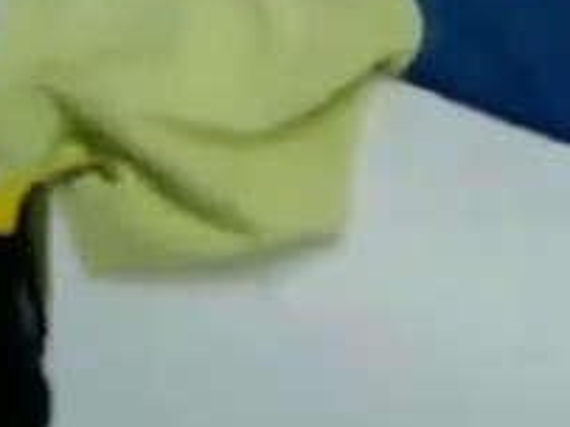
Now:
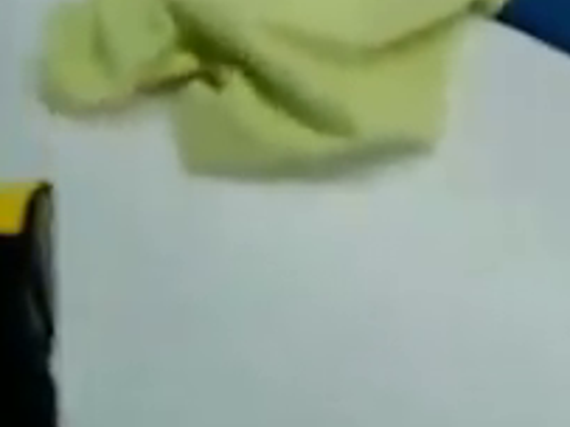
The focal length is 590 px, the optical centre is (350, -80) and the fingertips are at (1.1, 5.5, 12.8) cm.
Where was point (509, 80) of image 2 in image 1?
[421, 146]
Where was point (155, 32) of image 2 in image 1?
[42, 126]
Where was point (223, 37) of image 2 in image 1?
[109, 132]
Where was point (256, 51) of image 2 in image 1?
[143, 147]
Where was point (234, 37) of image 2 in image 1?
[119, 132]
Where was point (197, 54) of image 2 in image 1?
[87, 147]
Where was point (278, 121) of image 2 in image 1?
[175, 216]
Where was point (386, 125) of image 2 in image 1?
[285, 219]
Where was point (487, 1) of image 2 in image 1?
[391, 61]
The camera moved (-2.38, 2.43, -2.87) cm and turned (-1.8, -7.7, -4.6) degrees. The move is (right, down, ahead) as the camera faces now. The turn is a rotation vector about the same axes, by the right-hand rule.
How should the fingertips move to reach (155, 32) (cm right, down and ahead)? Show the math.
Match in image 1: (42, 126)
Lens distortion: too large to triangulate
Estimated depth ≈ 33.2 cm
Right of the camera ≈ -11.6 cm
Down from the camera ≈ 6.6 cm
Offset = (right, down, depth) − fingertips = (-11.6, 6.6, 33.2) − (1.1, 5.5, 12.8) = (-12.7, 1.1, 20.4) cm
Between the fingers? no
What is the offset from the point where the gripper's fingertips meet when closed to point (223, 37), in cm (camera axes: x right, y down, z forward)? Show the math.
Match in image 1: (109, 132)
Lens distortion: too large to triangulate
Estimated depth ≈ 31.1 cm
Right of the camera ≈ -6.9 cm
Down from the camera ≈ 6.4 cm
Offset = (right, down, depth) − fingertips = (-6.9, 6.4, 31.1) − (1.1, 5.5, 12.8) = (-8.0, 0.9, 18.3) cm
Between the fingers? no
